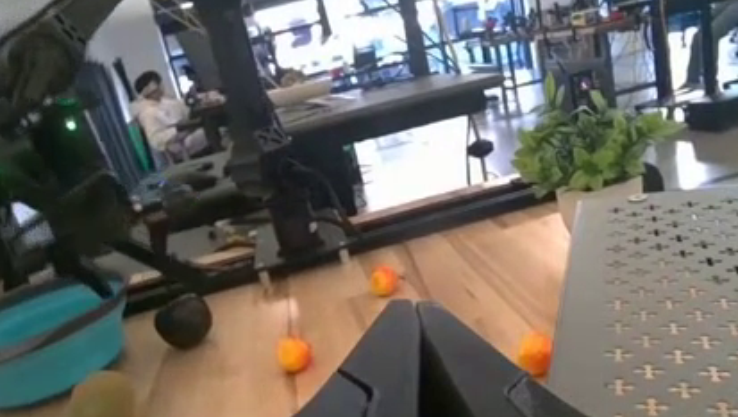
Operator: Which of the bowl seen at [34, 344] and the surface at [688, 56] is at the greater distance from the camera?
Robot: surface at [688, 56]
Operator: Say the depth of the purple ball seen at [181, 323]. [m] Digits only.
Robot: 0.600
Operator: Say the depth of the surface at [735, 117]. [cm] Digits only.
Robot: 409.9
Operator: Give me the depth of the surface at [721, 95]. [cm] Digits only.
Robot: 422.6
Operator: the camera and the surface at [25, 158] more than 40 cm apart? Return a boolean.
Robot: True
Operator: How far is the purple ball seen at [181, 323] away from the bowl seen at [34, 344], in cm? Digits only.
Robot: 13.4
